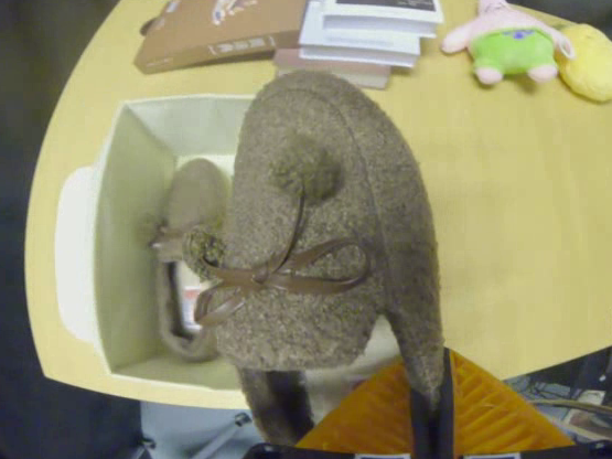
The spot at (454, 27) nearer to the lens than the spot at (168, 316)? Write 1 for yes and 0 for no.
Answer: 0
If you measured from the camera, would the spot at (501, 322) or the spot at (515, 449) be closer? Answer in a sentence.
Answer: Depth-wise, of the spot at (501, 322) and the spot at (515, 449), the nearer is the spot at (515, 449).
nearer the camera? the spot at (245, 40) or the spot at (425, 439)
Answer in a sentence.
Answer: Of the spot at (245, 40) and the spot at (425, 439), the camera is closer to the spot at (425, 439).
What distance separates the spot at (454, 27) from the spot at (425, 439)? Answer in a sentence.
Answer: In the real scene, the spot at (454, 27) and the spot at (425, 439) are separated by 72.7 centimeters, point to point.
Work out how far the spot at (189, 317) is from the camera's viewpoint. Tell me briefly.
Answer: The scene depth at the spot at (189, 317) is 39.3 centimeters.
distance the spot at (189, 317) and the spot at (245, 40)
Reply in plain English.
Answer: Straight-line distance, the spot at (189, 317) to the spot at (245, 40): 41.3 centimeters.
